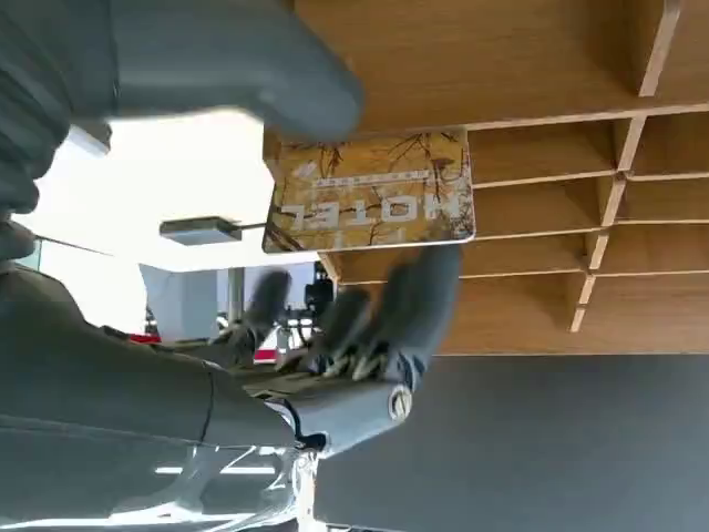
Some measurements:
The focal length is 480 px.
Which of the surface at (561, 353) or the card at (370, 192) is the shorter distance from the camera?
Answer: The card at (370, 192).
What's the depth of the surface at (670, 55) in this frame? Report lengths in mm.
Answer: 127mm.
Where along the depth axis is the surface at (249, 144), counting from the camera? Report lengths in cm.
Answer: 32.8cm.
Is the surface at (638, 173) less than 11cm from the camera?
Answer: No.
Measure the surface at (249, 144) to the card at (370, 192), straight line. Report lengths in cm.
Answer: 21.7cm.
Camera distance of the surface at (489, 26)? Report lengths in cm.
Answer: 14.0cm.
